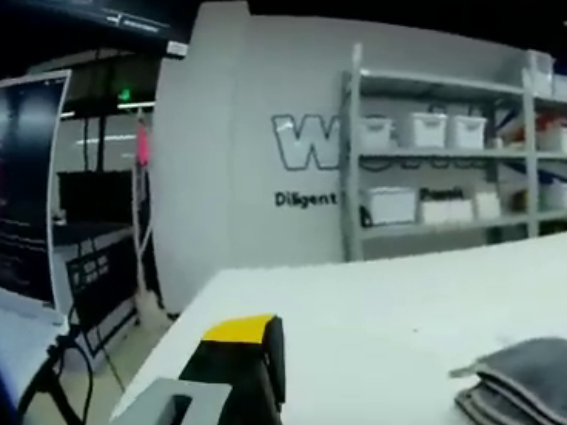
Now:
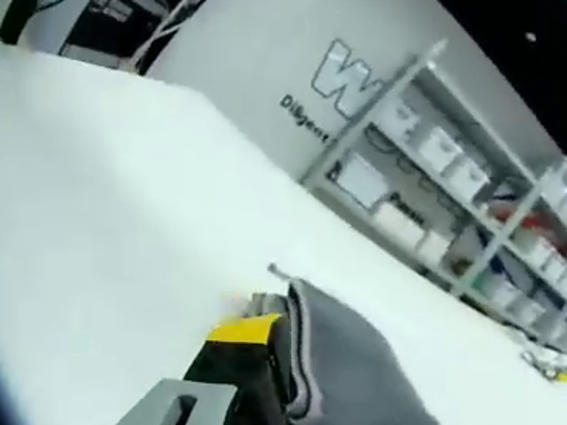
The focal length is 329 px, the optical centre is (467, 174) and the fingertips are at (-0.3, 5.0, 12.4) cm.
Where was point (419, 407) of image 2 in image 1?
out of view
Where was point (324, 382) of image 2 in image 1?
out of view
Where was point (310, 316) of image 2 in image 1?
[517, 381]
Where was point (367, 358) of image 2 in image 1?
out of view
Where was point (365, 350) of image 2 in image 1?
out of view
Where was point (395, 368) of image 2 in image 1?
out of view
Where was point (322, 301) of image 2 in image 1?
[508, 359]
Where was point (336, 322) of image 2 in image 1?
[532, 364]
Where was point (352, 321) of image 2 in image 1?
[537, 351]
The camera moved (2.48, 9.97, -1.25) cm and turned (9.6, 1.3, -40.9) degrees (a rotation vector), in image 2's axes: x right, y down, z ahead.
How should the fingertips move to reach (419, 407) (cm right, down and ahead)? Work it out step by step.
In image 1: out of view, so can't triangulate
Depth ≈ 24.0 cm
Right of the camera ≈ -4.3 cm
Down from the camera ≈ 21.0 cm
From the fingertips = (right, down, depth) - fingertips = (-4.3, 21.0, 24.0) - (-0.3, 5.0, 12.4) = (-4.0, 16.0, 11.6) cm
Between the fingers? no
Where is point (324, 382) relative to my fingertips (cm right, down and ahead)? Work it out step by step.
In image 1: out of view, so can't triangulate
Depth ≈ 18.3 cm
Right of the camera ≈ -10.2 cm
Down from the camera ≈ 14.8 cm
From the fingertips = (right, down, depth) - fingertips = (-10.2, 14.8, 18.3) - (-0.3, 5.0, 12.4) = (-9.9, 9.8, 5.9) cm
Between the fingers? no
